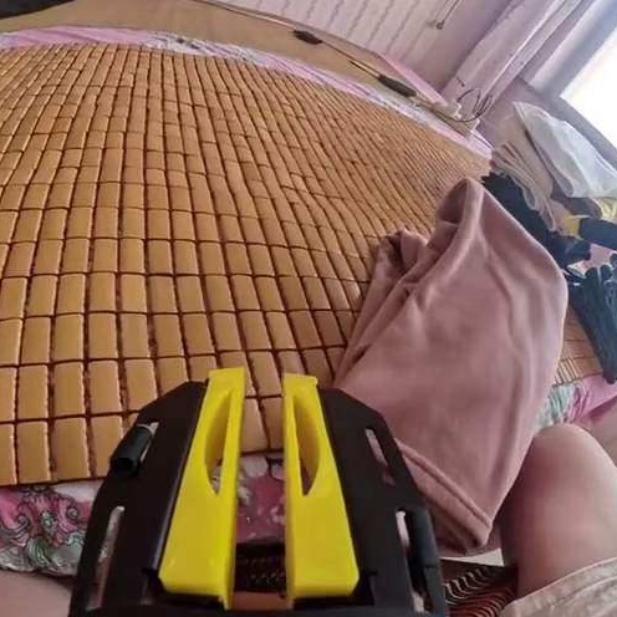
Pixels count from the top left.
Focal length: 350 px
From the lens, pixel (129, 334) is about 9.4 in away.
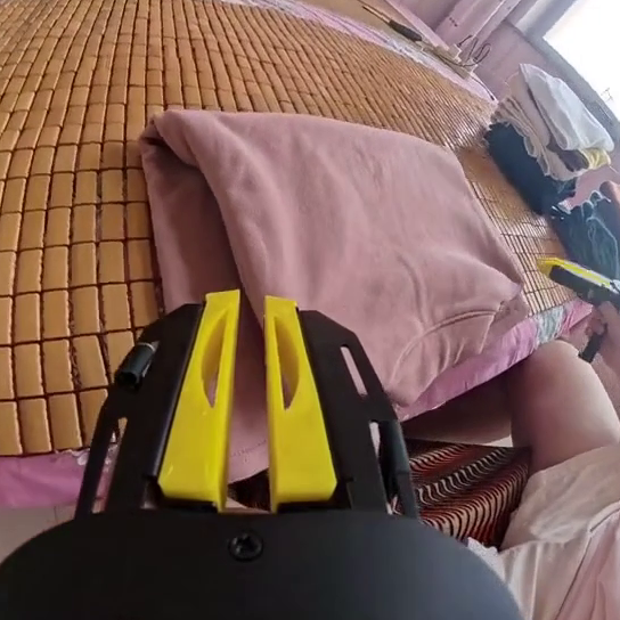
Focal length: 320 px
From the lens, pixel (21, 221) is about 7.8 in away.
